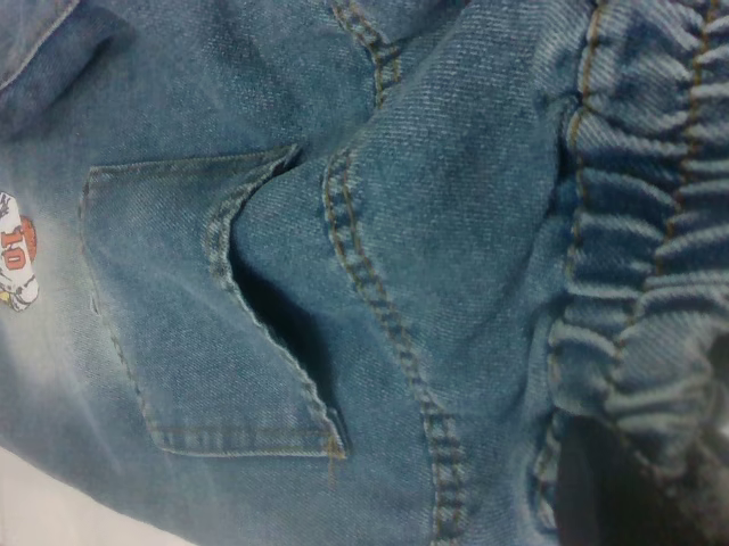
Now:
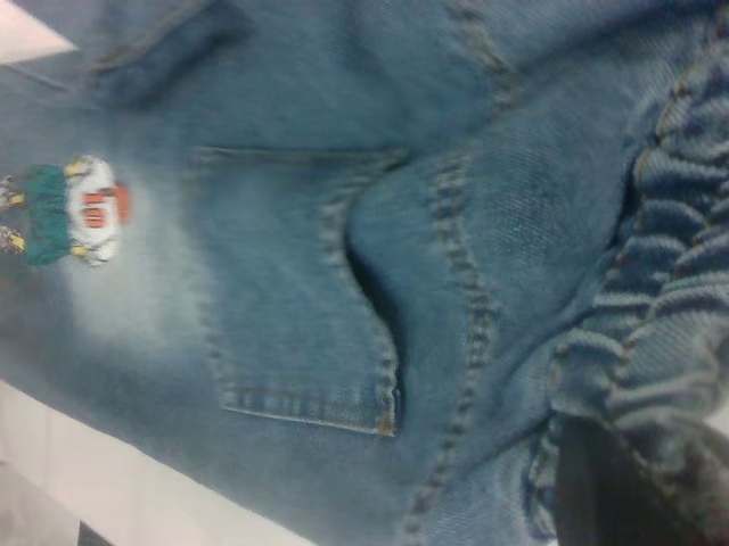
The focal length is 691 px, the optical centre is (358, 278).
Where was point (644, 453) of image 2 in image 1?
on the gripper
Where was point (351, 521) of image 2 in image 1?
out of view
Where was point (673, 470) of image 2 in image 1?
on the gripper
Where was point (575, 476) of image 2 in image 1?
on the gripper
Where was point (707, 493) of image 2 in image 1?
on the gripper
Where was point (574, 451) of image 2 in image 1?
on the gripper
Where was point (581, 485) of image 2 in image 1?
on the gripper
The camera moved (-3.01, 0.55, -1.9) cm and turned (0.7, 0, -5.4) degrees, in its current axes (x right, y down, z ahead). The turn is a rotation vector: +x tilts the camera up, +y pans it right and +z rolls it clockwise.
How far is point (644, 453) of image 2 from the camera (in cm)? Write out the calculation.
Match in image 1: it moves with the camera, so can't triangulate
Estimated depth: about 12.3 cm
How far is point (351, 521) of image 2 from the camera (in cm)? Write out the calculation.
Match in image 1: out of view, so can't triangulate
Estimated depth: about 23.3 cm
